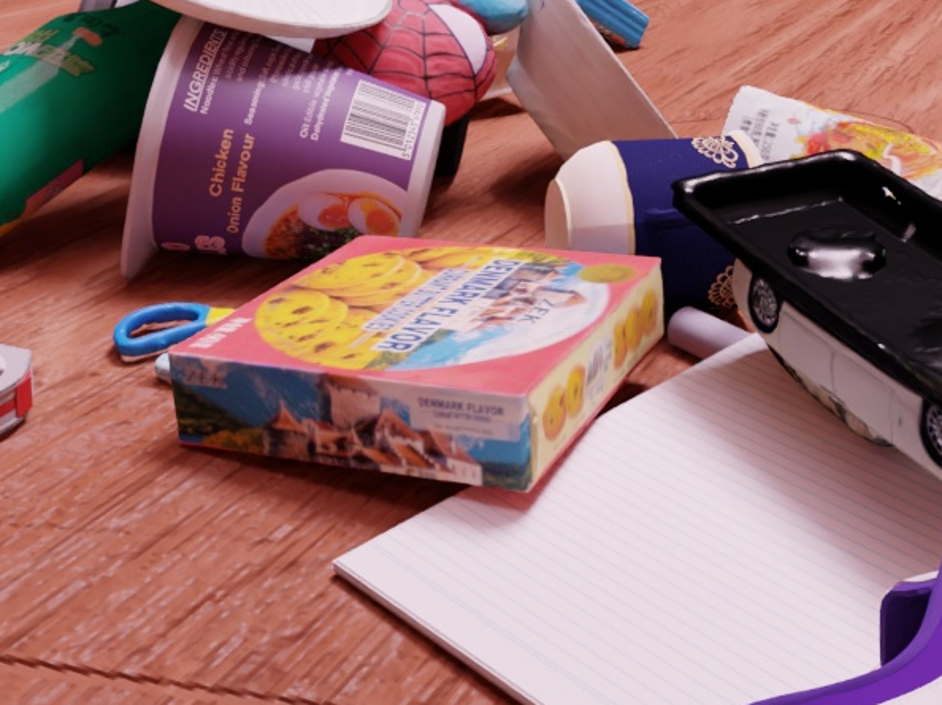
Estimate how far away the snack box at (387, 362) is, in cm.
56.7
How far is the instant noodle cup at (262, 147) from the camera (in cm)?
68.8
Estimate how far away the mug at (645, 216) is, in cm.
66.2
